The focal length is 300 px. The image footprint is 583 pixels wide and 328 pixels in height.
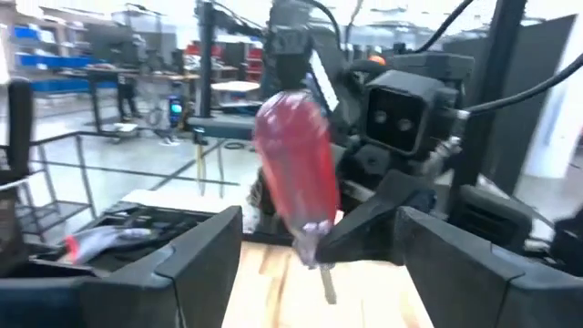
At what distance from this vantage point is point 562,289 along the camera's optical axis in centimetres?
4.8

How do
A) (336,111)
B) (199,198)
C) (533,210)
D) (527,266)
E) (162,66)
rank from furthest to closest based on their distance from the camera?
1. (162,66)
2. (533,210)
3. (199,198)
4. (336,111)
5. (527,266)

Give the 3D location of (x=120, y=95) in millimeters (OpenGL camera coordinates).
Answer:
(-2654, 1095, -4476)

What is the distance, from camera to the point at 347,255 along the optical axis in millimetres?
156

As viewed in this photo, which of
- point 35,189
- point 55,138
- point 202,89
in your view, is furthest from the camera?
point 35,189

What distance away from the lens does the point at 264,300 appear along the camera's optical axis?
0.47 meters

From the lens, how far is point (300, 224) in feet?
0.49

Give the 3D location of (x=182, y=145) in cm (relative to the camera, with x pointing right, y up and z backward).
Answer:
(-155.5, 29.9, -410.6)

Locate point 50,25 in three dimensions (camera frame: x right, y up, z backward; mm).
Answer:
(-4136, 2406, -4954)

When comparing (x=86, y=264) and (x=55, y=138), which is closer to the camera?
(x=86, y=264)

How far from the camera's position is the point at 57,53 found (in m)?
5.10

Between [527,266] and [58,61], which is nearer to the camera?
[527,266]

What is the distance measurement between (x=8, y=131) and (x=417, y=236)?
34.9 centimetres

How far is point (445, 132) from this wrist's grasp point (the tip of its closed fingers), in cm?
12.8

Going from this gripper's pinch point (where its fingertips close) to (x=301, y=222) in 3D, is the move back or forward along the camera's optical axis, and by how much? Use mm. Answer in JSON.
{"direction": "forward", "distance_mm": 40}

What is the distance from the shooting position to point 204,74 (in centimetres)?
107.4

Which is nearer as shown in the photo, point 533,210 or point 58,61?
point 533,210

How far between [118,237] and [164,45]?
511.8cm

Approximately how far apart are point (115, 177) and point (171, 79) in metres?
2.25

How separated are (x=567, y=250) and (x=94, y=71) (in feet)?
14.94

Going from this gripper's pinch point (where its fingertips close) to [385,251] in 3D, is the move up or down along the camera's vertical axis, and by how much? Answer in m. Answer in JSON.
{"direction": "down", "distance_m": 0.031}

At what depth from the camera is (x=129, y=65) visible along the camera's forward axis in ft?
12.91

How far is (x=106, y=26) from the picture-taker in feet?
12.02

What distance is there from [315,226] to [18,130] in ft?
0.96

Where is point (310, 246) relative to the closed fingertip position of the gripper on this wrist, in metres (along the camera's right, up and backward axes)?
(-0.002, -0.023, -0.045)

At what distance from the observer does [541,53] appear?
2.66 m

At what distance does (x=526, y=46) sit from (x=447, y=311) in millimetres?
3784
